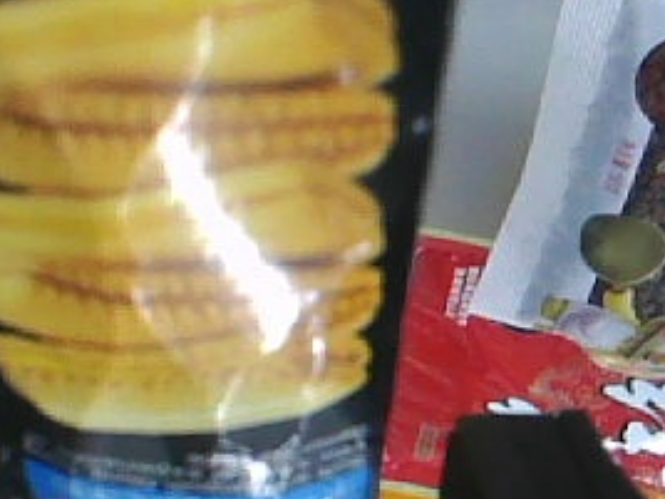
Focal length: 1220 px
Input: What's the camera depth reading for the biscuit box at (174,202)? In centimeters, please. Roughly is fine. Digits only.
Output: 7
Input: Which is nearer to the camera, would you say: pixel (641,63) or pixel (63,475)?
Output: pixel (63,475)
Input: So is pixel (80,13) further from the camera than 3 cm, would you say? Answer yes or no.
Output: yes
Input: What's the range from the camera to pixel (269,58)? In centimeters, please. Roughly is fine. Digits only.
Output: 7
